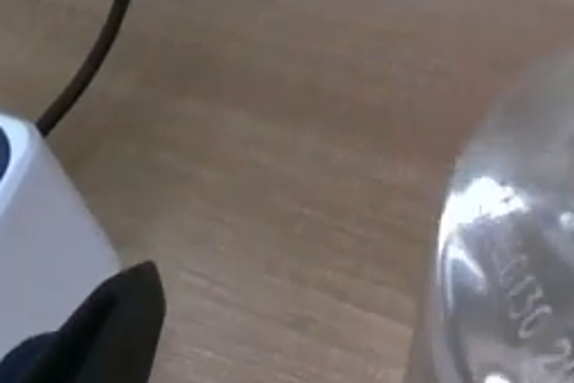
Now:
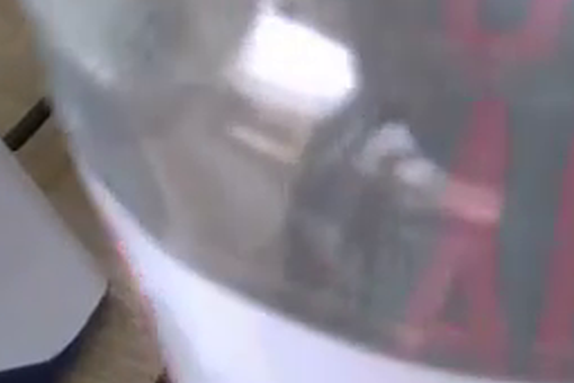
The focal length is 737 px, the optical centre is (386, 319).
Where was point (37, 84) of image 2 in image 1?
[46, 91]
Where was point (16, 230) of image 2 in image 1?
[53, 217]
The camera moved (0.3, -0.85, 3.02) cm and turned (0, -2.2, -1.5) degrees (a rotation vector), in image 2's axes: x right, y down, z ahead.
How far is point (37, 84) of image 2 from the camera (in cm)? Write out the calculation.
Match in image 1: (46, 91)
Lens distortion: small
With the camera's turn undone = (46, 91) rotated by (0, 2.2, 1.5) degrees = (86, 86)
Parallax in x = 86 - 37 = 49 px
Pixels from centre = 86 - 386 = -300 px
Depth = (focal length × move right - pixels from centre × move ahead) / parallax = (737 × 0.3 - (-300) × 3.02) / 49 = (221.1 - (-906)) / 49 = 1127.1 / 49 = 23.0 cm
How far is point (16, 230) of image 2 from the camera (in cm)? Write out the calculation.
Match in image 1: (53, 217)
Lens distortion: small
With the camera's turn undone = (53, 217) rotated by (0, 2.2, 1.5) degrees = (89, 210)
Parallax in x = 89 - 16 = 73 px
Pixels from centre = 89 - 386 = -297 px
Depth = (focal length × move right - pixels from centre × move ahead) / parallax = (737 × 0.3 - (-297) × 3.02) / 73 = (221.1 - (-896.94)) / 73 = 1118.04 / 73 = 15.3 cm
